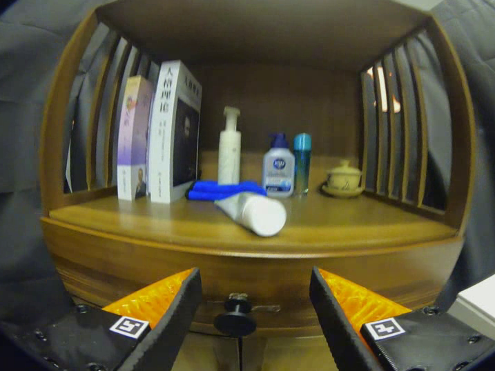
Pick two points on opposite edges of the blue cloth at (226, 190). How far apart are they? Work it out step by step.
Physical span ≈ 13.3 cm
Edges: (188, 190), (266, 192)
Apparent span = √((266 − 188)² + (192 − 190)²) = 78 px
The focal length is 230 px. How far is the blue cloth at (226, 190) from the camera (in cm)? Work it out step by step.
Depth = focal length × physical span / apparent span = 230 × 13.3 / 78 = 39.2 cm
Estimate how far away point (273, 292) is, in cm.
18.2
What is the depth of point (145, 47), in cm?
36.8
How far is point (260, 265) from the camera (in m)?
0.181
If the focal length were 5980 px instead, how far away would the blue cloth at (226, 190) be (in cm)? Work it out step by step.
Depth = focal length × physical span / apparent span = 5980 × 13.3 / 78 = 1019.7 cm
